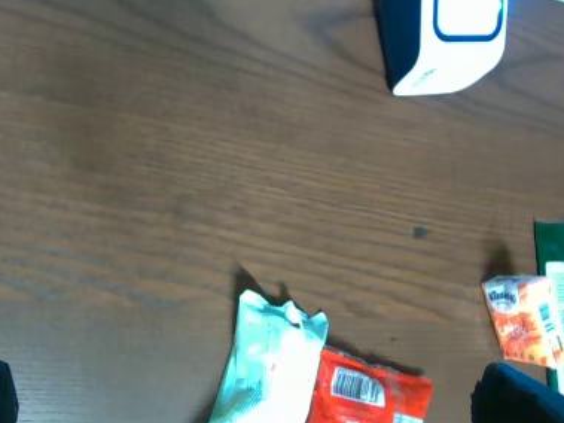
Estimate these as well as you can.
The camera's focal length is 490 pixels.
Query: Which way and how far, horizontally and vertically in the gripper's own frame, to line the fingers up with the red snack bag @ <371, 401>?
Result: right: 99 mm / down: 212 mm
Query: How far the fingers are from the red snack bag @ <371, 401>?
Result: approx. 305 mm
